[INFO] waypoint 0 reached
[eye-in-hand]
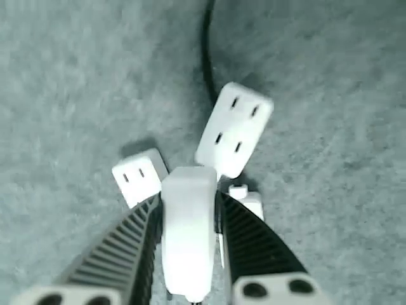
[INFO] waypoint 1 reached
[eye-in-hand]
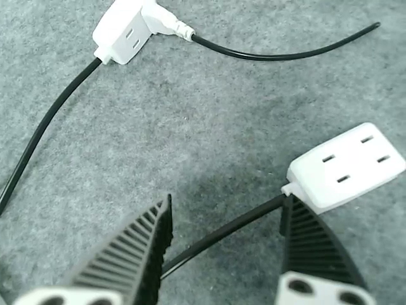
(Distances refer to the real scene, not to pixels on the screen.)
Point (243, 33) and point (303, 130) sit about 7.1 centimetres from each other.
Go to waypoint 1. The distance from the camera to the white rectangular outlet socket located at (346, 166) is 13.1 centimetres.
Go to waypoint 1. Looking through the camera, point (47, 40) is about 21.0 centimetres away.
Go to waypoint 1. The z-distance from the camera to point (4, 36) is 22.1 centimetres.
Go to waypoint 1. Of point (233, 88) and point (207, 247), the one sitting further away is point (233, 88).
